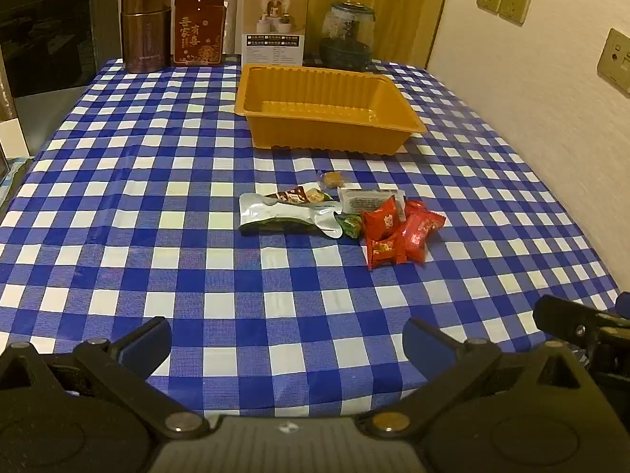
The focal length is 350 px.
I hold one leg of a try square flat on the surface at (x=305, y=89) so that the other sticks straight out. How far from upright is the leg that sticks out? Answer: 76 degrees
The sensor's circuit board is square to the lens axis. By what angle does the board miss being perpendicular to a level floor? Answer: 45 degrees
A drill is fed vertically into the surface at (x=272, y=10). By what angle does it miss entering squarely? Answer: 90 degrees
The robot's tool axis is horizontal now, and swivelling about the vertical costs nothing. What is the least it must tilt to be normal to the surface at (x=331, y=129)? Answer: 21 degrees
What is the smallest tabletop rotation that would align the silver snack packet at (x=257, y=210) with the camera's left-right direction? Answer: 3 degrees
